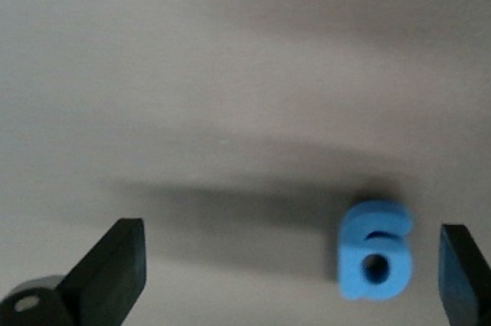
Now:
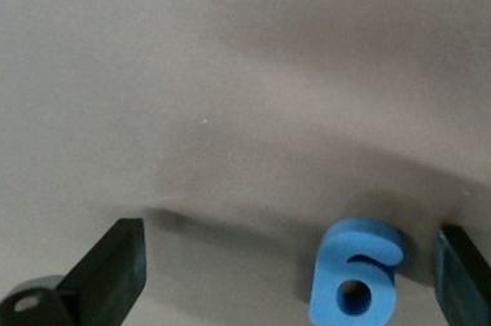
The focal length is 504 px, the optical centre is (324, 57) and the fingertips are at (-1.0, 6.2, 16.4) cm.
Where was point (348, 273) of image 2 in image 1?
[368, 249]
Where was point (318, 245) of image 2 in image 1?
[337, 224]
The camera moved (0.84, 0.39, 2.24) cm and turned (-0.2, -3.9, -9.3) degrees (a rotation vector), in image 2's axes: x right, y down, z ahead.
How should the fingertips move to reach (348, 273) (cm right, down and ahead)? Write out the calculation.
In image 1: (368, 249)
Lens distortion: small
With the camera's turn undone = (368, 249) rotated by (0.2, 3.9, 9.3) degrees = (371, 256)
Parallax in x = 371 - 348 = 23 px
Pixels from centre = 371 - 324 = 47 px
Depth = (focal length × move right - pixels from centre × move ahead) / parallax = (504 × 0.84 - 47 × 2.24) / 23 = (423.36 - 105.28) / 23 = 318.08 / 23 = 13.8 cm
Right of the camera = (x - centre x) × depth / focal length = (348 - 324) × 13.8 / 504 = 0.7 cm
Down from the camera = (y - centre y) × depth / focal length = (273 - 57) × 13.8 / 504 = 5.9 cm
Offset = (right, down, depth) - fingertips = (0.7, 5.9, 13.8) - (-1.0, 6.2, 16.4) = (1.7, -0.3, -2.6) cm
Between the fingers? maybe
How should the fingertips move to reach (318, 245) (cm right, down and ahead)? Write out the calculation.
In image 1: (337, 224)
Lens distortion: small
With the camera's turn undone = (337, 224) rotated by (0.2, 3.9, 9.3) degrees = (344, 225)
Parallax in x = 344 - 318 = 26 px
Pixels from centre = 344 - 324 = 20 px
Depth = (focal length × move right - pixels from centre × move ahead) / parallax = (504 × 0.84 - 20 × 2.24) / 26 = (423.36 - 44.8) / 26 = 378.56 / 26 = 14.6 cm
Right of the camera = (x - centre x) × depth / focal length = (318 - 324) × 14.6 / 504 = -0.2 cm
Down from the camera = (y - centre y) × depth / focal length = (245 - 57) × 14.6 / 504 = 5.4 cm
Offset = (right, down, depth) - fingertips = (-0.2, 5.4, 14.6) - (-1.0, 6.2, 16.4) = (0.8, -0.8, -1.8) cm
Between the fingers? yes
